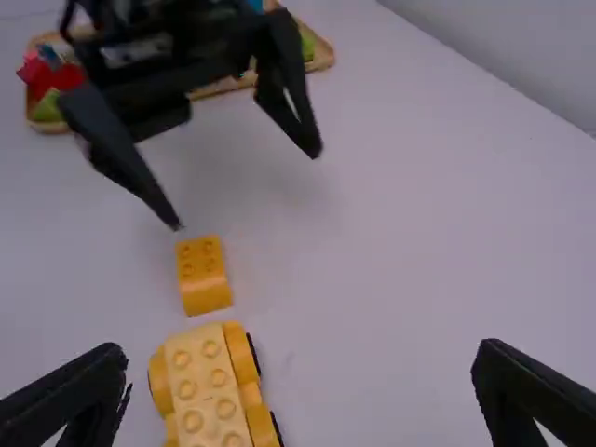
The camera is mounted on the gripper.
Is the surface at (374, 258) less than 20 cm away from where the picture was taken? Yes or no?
no
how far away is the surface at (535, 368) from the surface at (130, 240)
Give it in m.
0.288 m
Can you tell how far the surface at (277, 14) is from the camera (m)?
0.213 m
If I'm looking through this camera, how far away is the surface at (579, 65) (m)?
0.393 m
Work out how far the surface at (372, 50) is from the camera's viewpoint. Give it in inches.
20.2 in
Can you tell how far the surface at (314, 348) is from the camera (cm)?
23.4 cm
